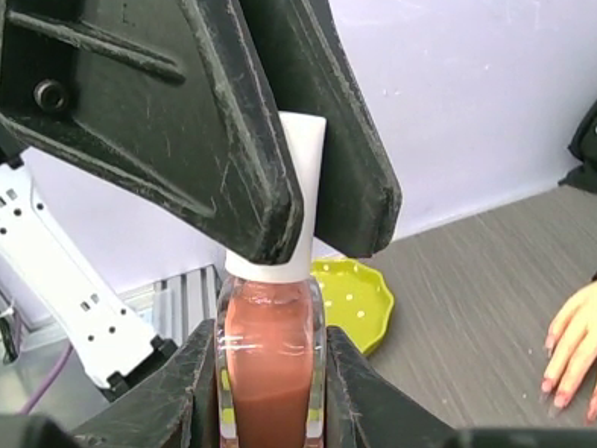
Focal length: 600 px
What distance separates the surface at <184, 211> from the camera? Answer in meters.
approximately 0.11 meters

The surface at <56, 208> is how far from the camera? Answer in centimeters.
approximately 77 centimeters

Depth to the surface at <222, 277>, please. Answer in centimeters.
approximately 85 centimeters

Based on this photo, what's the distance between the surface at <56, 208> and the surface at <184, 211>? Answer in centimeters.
approximately 73 centimeters

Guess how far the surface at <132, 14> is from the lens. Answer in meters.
approximately 0.11 meters

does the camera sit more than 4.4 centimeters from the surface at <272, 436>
yep

